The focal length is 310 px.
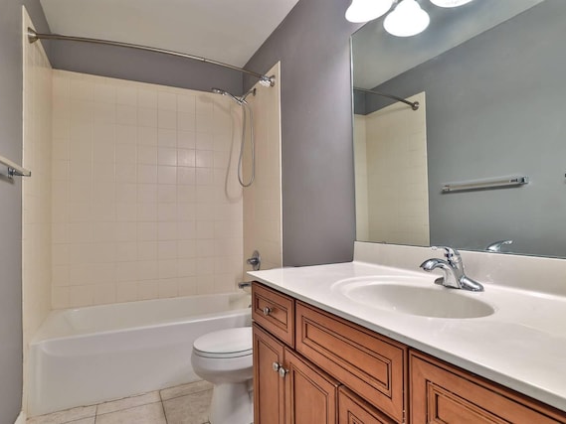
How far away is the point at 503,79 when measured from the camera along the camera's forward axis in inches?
39.1

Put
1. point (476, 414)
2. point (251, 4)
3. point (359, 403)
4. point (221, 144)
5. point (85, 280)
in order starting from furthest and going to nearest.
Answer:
point (221, 144)
point (85, 280)
point (251, 4)
point (359, 403)
point (476, 414)

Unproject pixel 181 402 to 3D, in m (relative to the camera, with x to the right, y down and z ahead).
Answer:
(-0.58, 1.09, 1.81)

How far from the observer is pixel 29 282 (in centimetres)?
175

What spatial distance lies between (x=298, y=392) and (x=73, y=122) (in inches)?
99.2

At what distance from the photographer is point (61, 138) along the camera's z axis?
237cm

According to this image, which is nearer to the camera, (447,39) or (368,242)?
(447,39)

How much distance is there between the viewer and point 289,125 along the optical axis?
211cm

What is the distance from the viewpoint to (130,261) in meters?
2.57

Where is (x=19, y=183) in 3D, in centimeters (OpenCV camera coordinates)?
(-134, -15, 161)

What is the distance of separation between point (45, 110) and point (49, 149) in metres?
0.27

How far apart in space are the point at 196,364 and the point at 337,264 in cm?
84

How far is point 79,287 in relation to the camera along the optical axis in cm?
240

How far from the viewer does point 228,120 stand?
292 cm

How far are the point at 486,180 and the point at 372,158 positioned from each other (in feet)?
1.79

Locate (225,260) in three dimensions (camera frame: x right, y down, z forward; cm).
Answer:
(-53, 45, 289)

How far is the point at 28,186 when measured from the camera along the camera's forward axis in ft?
5.77

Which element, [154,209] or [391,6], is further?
[154,209]

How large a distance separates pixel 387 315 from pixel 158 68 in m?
2.79

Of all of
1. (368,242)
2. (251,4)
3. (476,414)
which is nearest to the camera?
(476,414)

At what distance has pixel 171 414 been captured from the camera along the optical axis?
5.57 feet

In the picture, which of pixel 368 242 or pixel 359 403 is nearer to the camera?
pixel 359 403

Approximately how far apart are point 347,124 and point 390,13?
509 millimetres
